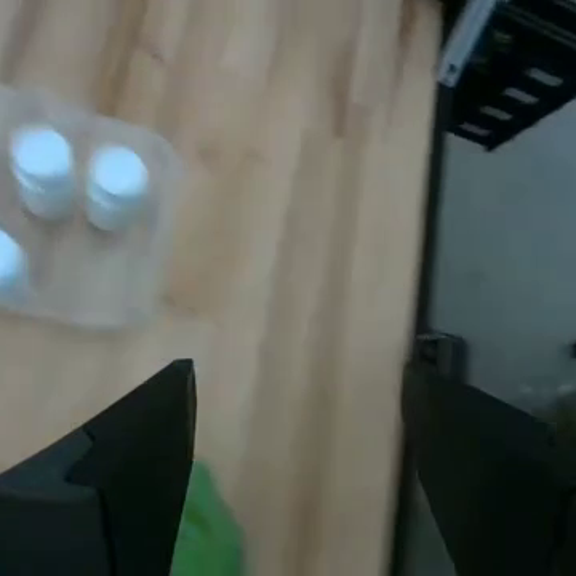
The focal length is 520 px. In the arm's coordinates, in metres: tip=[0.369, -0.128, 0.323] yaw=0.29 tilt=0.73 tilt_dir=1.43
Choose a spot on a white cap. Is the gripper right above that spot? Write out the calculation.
White cap: pixel (119, 175)
Where the gripper would land: (120, 438)
Gap right in the picture ~ -0.025 m
Gap up in the picture ~ 0.174 m
Picture right, in the arm's axes = (cos(yaw), sin(yaw)) = (cos(0.29), sin(0.29)) = (0.958, 0.286)
Picture up, in the arm's axes = (-sin(yaw), cos(yaw)) = (-0.286, 0.958)
Move = gap right * picture right + gap up * picture up = -0.025 * (0.958, 0.286) + 0.174 * (-0.286, 0.958) = (-0.074, 0.160) m
New position = tip + move = (0.369, -0.128) + (-0.074, 0.160) = (0.295, 0.032) m
Length of the move = sqrt((-0.074)**2 + 0.160**2) = 0.176 m
Lined up (within 0.02 m)? 0.176 >= 0.02, so no
